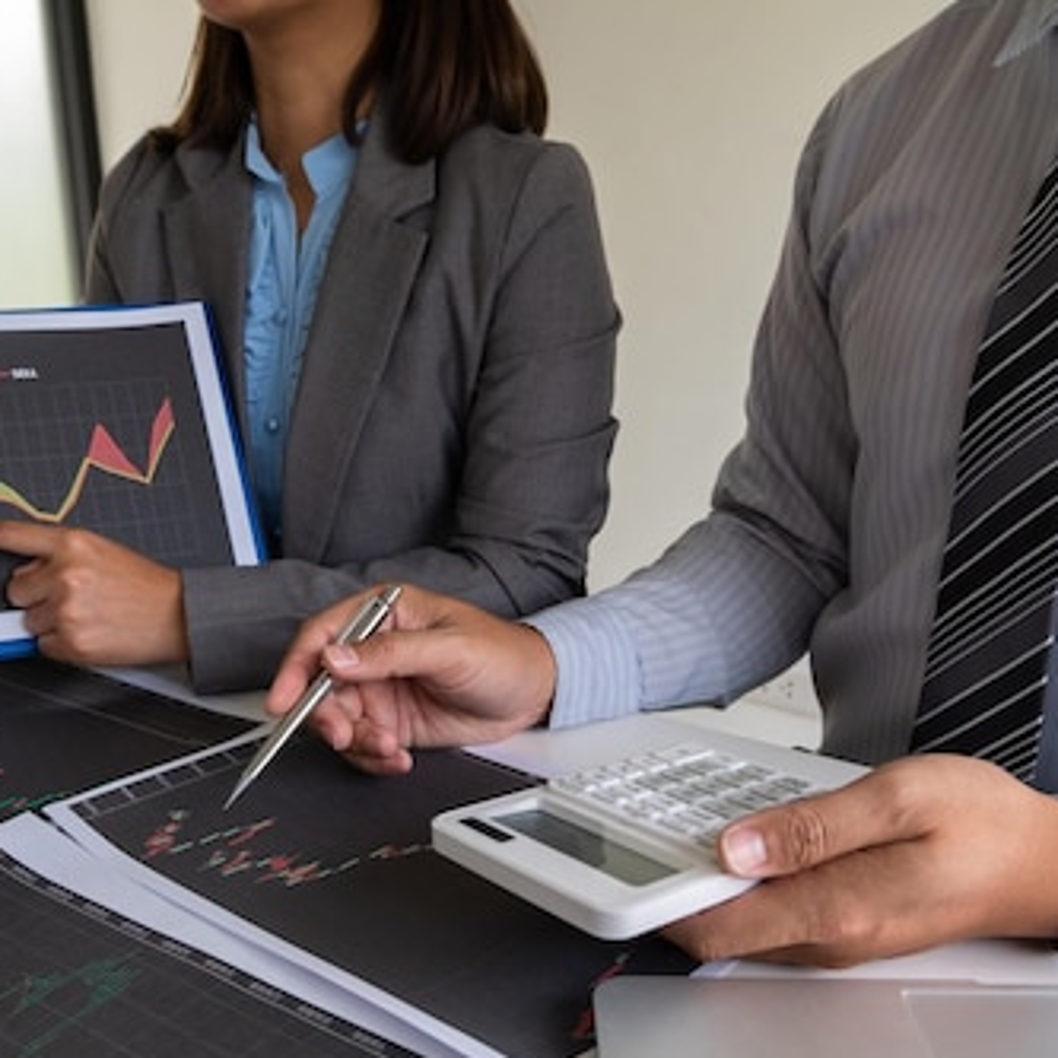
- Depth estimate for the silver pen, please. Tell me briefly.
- Somewhere near 58.9 cm.
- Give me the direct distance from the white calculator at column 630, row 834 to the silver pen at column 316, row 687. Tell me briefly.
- That's roughly 17.0 cm.
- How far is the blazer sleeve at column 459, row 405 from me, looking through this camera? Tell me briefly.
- About 90.5 cm.
